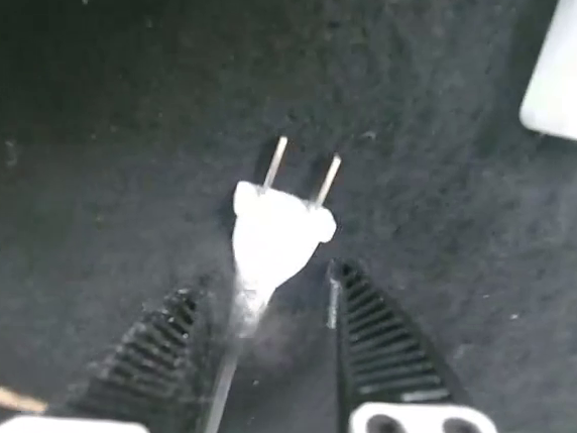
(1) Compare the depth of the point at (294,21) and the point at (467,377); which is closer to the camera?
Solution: the point at (294,21)
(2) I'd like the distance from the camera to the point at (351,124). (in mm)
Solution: 106 mm
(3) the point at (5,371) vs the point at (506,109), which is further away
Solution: the point at (5,371)
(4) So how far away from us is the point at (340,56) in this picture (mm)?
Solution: 100 mm
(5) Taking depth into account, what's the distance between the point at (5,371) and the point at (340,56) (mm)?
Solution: 125 mm
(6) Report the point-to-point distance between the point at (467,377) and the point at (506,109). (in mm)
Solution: 79 mm
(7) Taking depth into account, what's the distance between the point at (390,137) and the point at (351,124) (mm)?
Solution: 10 mm
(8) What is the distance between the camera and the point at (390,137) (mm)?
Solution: 108 mm
